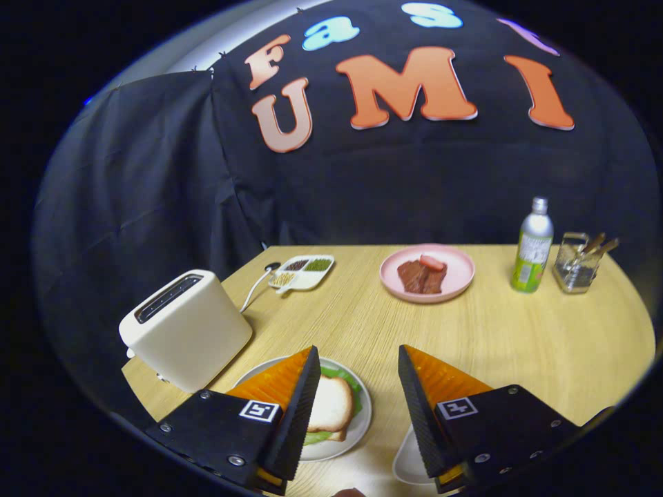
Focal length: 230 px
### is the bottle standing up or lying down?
standing upright

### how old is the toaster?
Can't tell its age from a photo.

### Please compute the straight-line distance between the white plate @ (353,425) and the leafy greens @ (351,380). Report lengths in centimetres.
Around 7.4 centimetres

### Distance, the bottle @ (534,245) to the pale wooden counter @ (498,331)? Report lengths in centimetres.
Around 16.6 centimetres

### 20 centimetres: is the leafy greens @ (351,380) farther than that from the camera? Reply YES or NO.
YES

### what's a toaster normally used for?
It's for browning slices of bread with heat.

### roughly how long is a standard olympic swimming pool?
An Olympic pool is 50 metres long.

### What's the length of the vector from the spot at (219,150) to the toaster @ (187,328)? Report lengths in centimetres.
Around 103.8 centimetres

